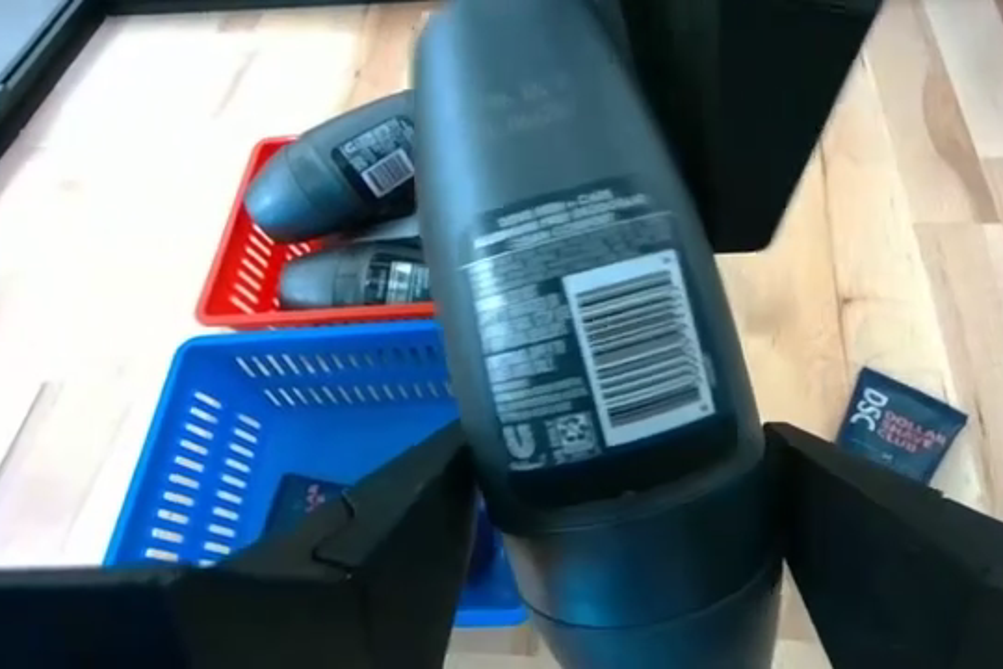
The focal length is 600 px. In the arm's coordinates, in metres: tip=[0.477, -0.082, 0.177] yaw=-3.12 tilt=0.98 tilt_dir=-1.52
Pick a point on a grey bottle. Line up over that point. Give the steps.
Grey bottle: at (573, 354)
Spot straight below the gripper: (623, 445)
Error right in the image: about -0.007 m
Error up in the image: about -0.005 m, ignoring height (the point only appears above the landing spot because of the viewpoint)
Image right, in the arm's axes = (cos(yaw), sin(yaw)) = (cos(-3.12), sin(-3.12)) = (-1.000, -0.022)
Image up, in the arm's axes = (-sin(yaw), cos(yaw)) = (0.022, -1.000)
Move = error right * image right + error up * image up = -0.007 * (-1.000, -0.022) + (-0.005) * (0.022, -1.000) = (0.007, 0.005) m
New position = tip + move = (0.477, -0.082) + (0.007, 0.005) = (0.484, -0.077) m
Distance to move = sqrt(0.007^2 + 0.005^2) = 0.009 m
Lined up before moving (within 0.02 m)? 0.009 < 0.02, so yes
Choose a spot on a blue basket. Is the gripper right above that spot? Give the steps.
Blue basket: at (229, 456)
Spot straight below the gripper: (623, 445)
Error right in the image: about -0.159 m
Error up in the image: about 0.058 m
Image right, in the arm's axes = (cos(yaw), sin(yaw)) = (cos(-3.12), sin(-3.12)) = (-1.000, -0.022)
Image up, in the arm's axes = (-sin(yaw), cos(yaw)) = (0.022, -1.000)
Move = error right * image right + error up * image up = -0.159 * (-1.000, -0.022) + 0.058 * (0.022, -1.000) = (0.160, -0.055) m
New position = tip + move = (0.477, -0.082) + (0.160, -0.055) = (0.637, -0.137) m
Distance to move = sqrt(0.160^2 + (-0.055)^2) = 0.169 m
Lined up (within 0.02 m)? 0.169 >= 0.02, so no
